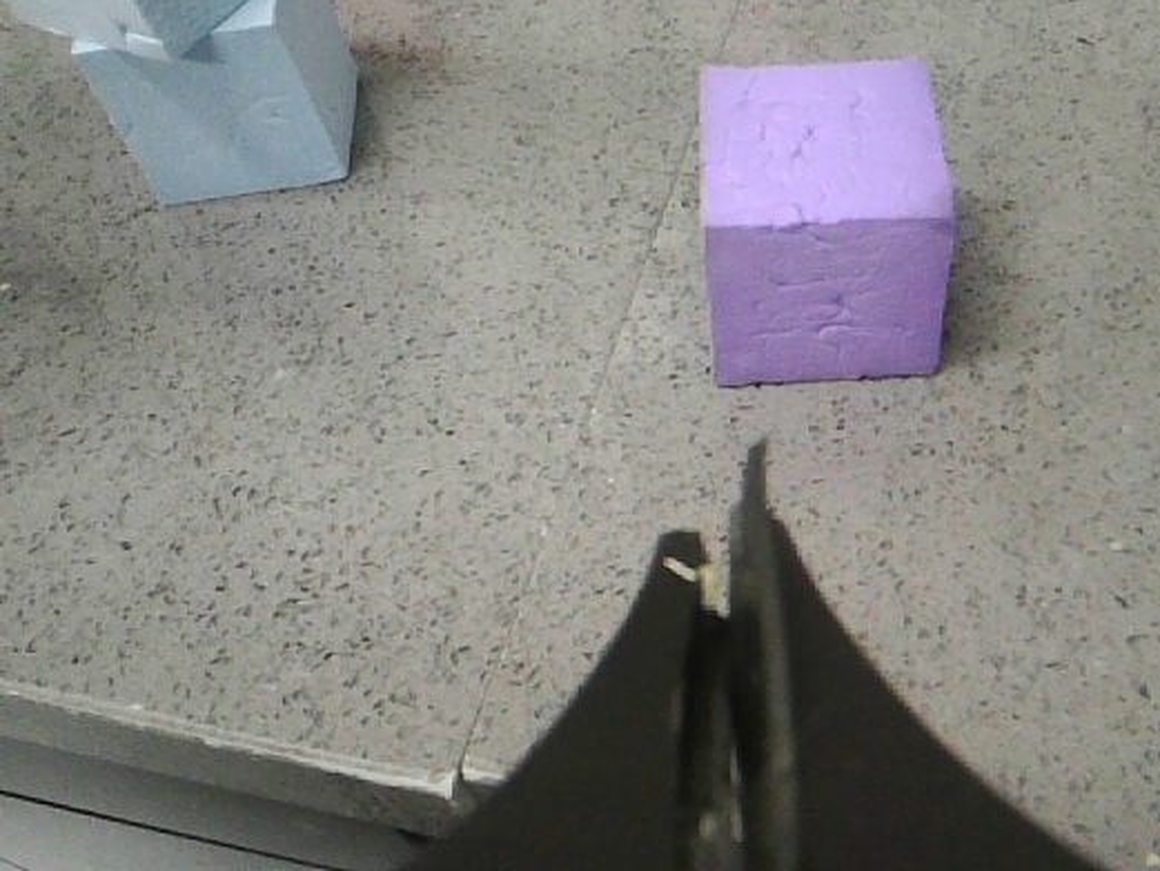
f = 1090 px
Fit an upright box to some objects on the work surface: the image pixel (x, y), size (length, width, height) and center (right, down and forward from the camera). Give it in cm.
1. purple cube: [827, 199], [5.8, 5.7, 6.0], [6.2, -5.2, 27.5] cm

